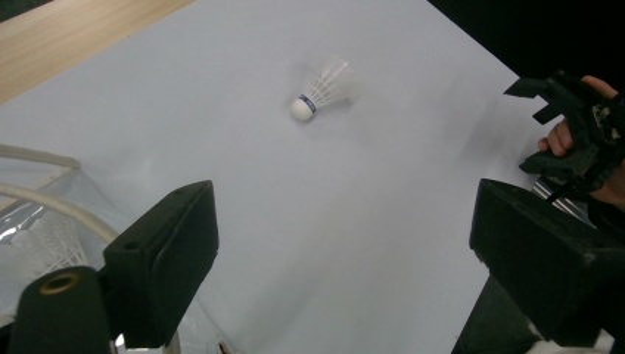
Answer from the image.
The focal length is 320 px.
Query: Width of the white shuttlecock located at (329, 87) please. [centimetres] Leave out the unit.
Result: 3.7
Query: What's the overall length of the white shuttlecock located at (329, 87)? [centimetres] Leave out the unit.
Result: 8.1
